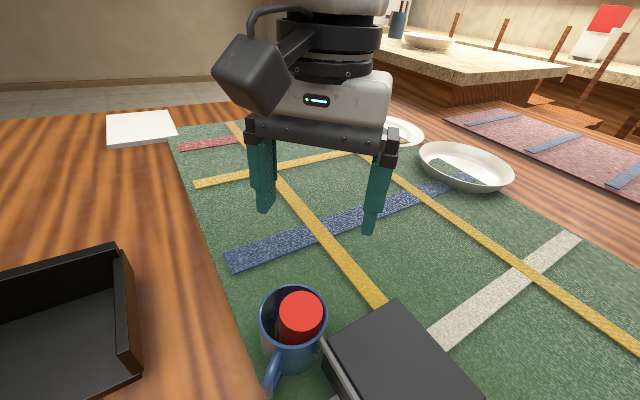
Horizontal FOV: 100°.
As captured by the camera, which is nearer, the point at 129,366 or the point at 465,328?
the point at 129,366

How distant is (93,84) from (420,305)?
4576mm

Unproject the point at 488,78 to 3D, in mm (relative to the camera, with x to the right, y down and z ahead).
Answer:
(873, -630, 1395)

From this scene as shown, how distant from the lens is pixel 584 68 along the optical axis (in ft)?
7.05

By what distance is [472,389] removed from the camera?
11.70 inches

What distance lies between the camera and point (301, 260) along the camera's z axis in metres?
0.52

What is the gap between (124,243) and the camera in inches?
21.20

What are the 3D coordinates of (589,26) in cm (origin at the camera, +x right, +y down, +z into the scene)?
(226.5, -145.8, 226.3)

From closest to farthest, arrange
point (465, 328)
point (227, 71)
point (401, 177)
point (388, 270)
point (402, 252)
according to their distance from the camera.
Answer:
point (227, 71) → point (465, 328) → point (388, 270) → point (402, 252) → point (401, 177)

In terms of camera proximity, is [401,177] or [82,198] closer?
[82,198]

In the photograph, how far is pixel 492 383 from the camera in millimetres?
378

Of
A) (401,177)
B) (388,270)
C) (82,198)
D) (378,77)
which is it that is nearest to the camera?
(378,77)

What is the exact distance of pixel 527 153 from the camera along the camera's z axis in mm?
1041

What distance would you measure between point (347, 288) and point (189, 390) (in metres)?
0.27

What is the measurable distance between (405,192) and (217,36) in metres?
4.28

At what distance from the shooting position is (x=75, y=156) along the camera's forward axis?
77.2cm

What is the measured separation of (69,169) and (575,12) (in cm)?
426.5

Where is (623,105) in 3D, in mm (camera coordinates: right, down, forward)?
(2340, -729, 2076)

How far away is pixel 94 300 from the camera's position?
42.5 centimetres

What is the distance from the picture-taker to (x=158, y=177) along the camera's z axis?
2.385 feet

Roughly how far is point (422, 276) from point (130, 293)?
0.49 metres

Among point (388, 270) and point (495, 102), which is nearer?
point (388, 270)

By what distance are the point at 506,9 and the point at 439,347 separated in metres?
4.33
